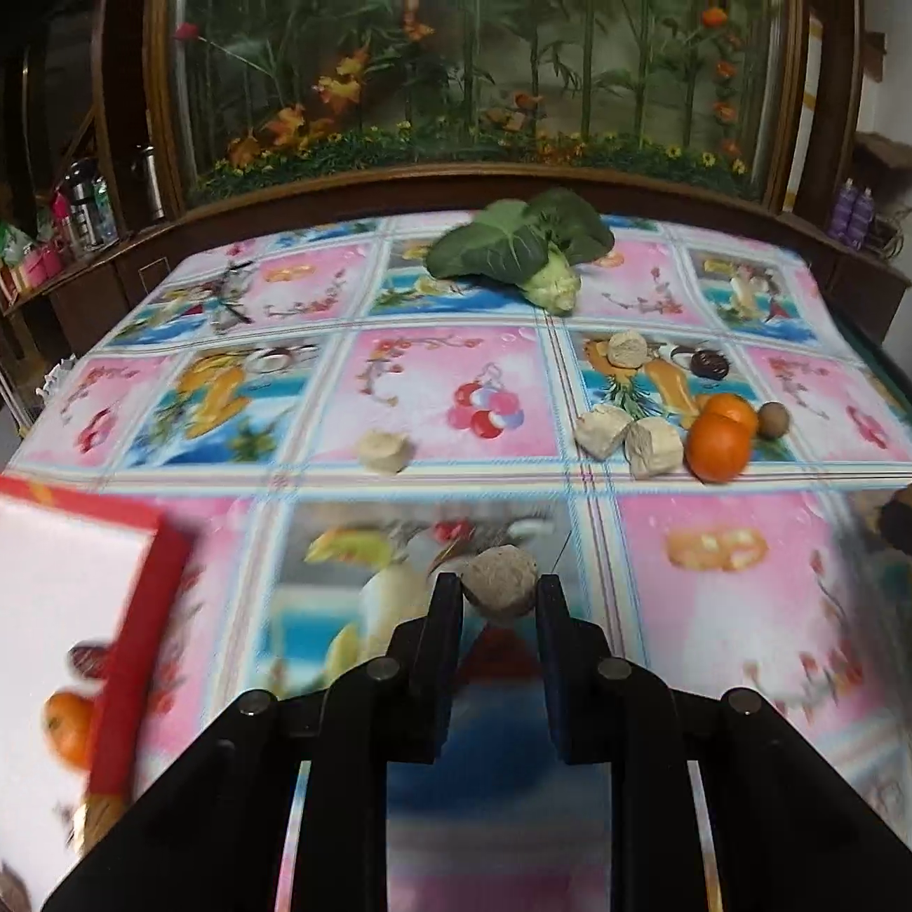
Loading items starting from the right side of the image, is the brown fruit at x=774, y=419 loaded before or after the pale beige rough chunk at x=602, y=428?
before
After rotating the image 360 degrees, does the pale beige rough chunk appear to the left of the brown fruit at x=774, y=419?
yes
